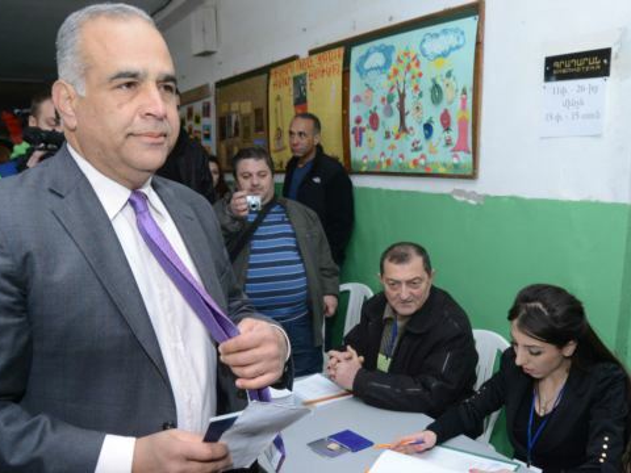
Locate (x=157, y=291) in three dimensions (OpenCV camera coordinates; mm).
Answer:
(-280, 96, 934)

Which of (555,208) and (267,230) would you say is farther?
(267,230)

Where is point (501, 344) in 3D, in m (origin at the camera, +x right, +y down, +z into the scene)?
(0.82, 0.48, 2.31)

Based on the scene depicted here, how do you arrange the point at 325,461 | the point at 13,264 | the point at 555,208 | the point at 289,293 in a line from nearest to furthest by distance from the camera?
the point at 13,264 < the point at 325,461 < the point at 555,208 < the point at 289,293

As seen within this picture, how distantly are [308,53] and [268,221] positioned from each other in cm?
145

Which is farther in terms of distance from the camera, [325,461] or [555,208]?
[555,208]

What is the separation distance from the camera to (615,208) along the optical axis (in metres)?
2.01

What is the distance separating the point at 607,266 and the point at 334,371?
1140 mm

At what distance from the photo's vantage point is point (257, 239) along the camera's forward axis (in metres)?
2.86

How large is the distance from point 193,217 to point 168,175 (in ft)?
6.14

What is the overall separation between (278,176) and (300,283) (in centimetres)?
164

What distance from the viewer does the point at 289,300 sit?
2840 mm

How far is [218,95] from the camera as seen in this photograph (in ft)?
16.9

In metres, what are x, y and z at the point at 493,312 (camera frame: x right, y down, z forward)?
(0.86, 0.36, 2.54)

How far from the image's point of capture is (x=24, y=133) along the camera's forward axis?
200cm

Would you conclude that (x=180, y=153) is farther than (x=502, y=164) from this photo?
Yes

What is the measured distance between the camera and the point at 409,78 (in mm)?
2844

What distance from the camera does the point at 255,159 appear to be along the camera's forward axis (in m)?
2.95

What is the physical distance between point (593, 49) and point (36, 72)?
9551mm

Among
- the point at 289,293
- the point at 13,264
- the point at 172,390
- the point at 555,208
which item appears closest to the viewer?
the point at 13,264

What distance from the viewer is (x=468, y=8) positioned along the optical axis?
250 centimetres

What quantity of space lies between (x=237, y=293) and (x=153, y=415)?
1.39ft

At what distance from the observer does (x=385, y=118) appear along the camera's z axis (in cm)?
303
